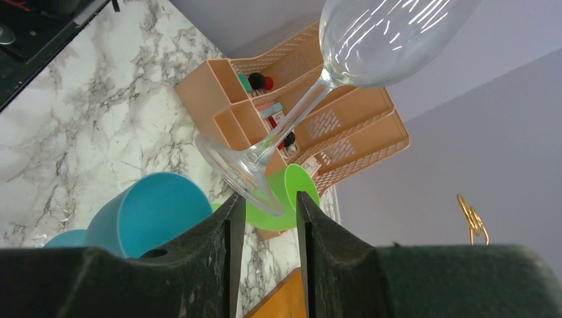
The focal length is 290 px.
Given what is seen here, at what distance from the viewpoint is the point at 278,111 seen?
753 mm

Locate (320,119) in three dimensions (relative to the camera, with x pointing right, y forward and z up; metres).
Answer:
(0.098, 0.742, 0.106)

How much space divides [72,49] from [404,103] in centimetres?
79.0

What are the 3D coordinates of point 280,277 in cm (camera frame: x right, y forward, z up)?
(-0.5, 53.7, -21.8)

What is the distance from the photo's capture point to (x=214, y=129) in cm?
49.9

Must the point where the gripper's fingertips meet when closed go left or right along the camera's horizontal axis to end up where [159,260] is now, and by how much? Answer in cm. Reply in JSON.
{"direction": "left", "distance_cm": 2.4}

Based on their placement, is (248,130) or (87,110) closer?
(87,110)

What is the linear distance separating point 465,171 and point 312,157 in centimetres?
37.6

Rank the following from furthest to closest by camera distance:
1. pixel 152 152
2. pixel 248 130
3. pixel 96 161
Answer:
pixel 248 130
pixel 152 152
pixel 96 161

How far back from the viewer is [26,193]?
11.12 inches

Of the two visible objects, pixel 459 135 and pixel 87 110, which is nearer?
pixel 87 110

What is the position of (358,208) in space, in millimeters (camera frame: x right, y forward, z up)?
(223, 848, -140)

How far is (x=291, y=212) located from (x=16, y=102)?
33.1 centimetres

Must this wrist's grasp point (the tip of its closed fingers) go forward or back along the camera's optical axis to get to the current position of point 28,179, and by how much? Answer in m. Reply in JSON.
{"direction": "forward", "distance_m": 0.139}

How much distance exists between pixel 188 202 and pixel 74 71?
0.899 ft

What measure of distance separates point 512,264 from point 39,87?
17.30 inches

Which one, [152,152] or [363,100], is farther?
[363,100]

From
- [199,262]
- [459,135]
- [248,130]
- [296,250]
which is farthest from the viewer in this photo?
[459,135]

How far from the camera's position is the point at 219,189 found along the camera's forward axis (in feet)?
1.639

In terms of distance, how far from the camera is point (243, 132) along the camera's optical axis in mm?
516

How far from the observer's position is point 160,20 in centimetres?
54.7

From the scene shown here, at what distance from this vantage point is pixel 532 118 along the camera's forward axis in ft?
2.166

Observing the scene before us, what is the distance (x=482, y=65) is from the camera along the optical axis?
0.743m

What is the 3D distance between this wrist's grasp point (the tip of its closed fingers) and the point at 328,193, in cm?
72.7

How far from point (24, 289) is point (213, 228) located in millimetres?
64

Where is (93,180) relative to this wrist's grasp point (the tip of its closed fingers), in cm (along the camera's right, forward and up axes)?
(-21.9, 18.8, -0.4)

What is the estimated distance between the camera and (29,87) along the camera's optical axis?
32.1 centimetres
